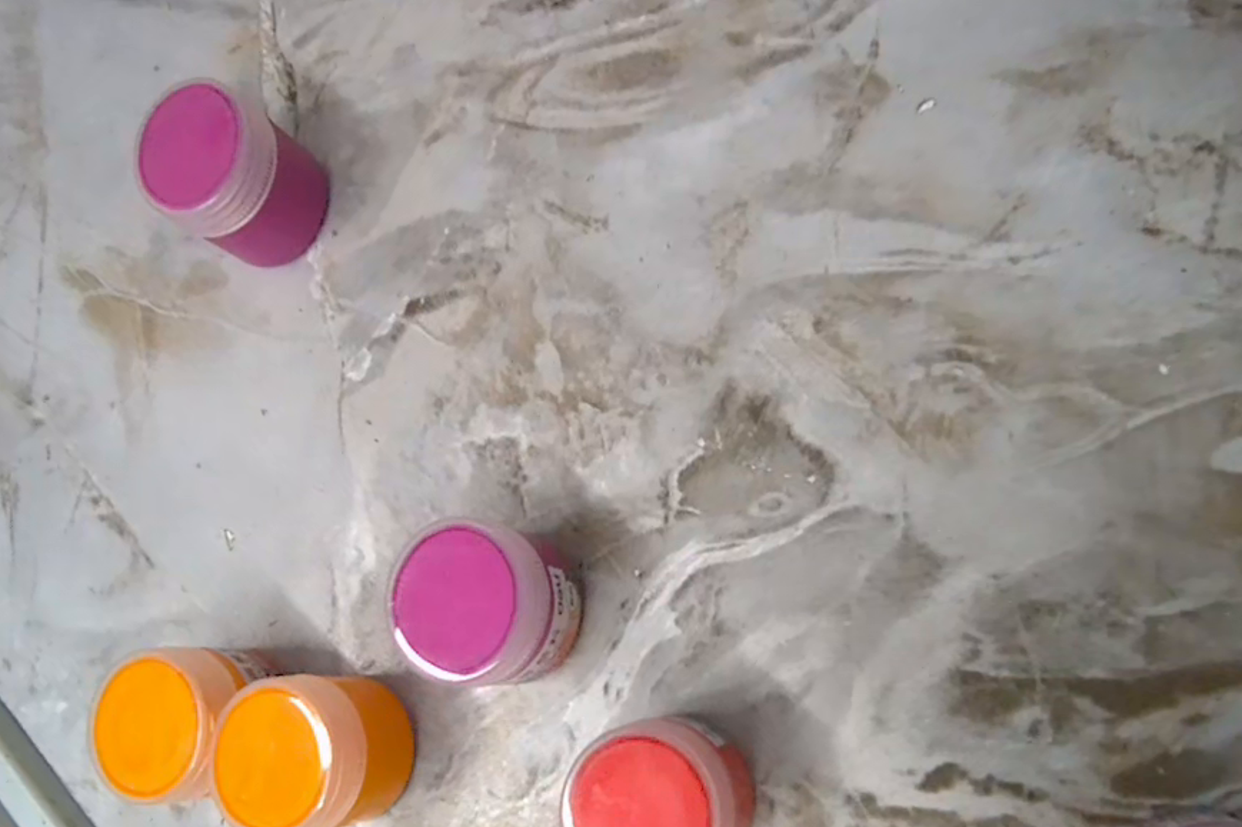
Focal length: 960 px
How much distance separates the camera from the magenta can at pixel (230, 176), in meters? Approximately 0.229m
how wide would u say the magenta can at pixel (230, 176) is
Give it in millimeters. Approximately 32mm
